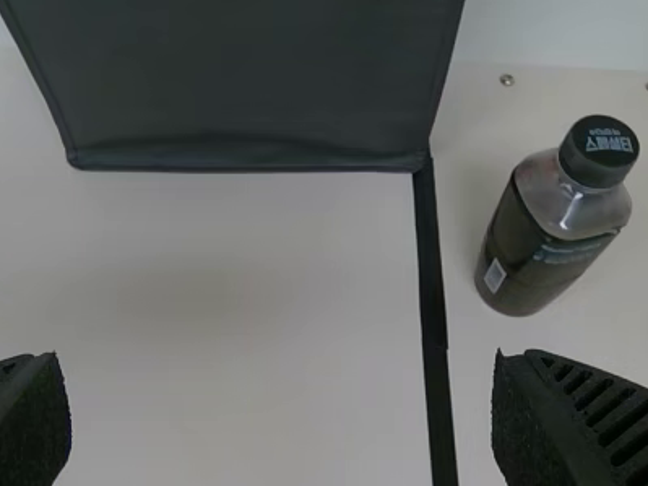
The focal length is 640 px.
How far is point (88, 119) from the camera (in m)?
0.482
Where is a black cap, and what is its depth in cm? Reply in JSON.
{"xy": [601, 143], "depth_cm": 34.8}
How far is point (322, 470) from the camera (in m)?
0.431
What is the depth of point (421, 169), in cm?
54.1
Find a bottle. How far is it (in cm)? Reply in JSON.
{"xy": [564, 203], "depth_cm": 37.3}
